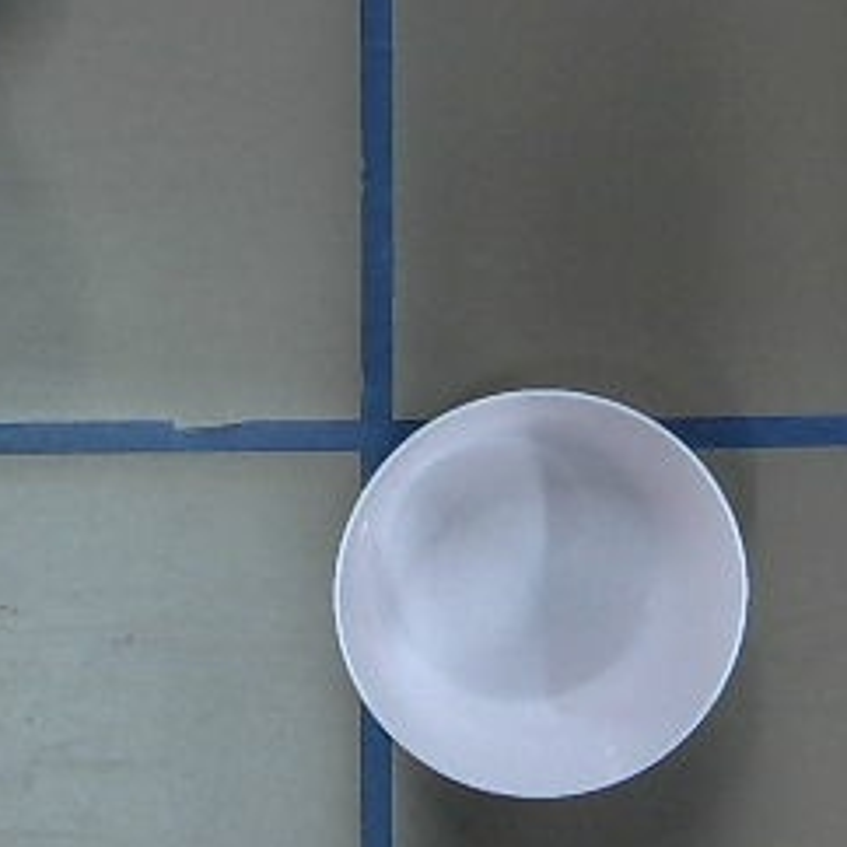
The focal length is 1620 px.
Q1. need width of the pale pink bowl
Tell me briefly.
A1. I'd estimate 12.2 cm.

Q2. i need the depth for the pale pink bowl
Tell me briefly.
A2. I'd say 50.8 cm.

